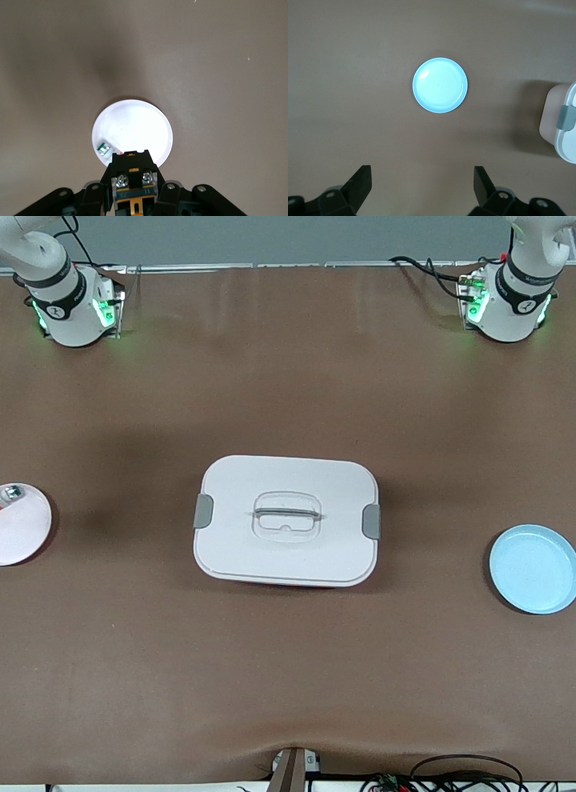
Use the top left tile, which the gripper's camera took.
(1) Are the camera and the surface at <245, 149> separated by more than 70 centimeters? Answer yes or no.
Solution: No
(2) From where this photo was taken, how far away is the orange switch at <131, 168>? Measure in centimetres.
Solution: About 12.1 centimeters
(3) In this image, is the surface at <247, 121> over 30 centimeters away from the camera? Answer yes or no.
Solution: Yes
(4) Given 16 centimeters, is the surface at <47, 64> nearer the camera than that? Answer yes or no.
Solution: No
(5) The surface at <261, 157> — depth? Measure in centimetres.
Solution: About 42.1 centimeters
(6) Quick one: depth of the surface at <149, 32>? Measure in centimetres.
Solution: About 36.9 centimeters
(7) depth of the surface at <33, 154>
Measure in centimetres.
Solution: About 43.0 centimeters
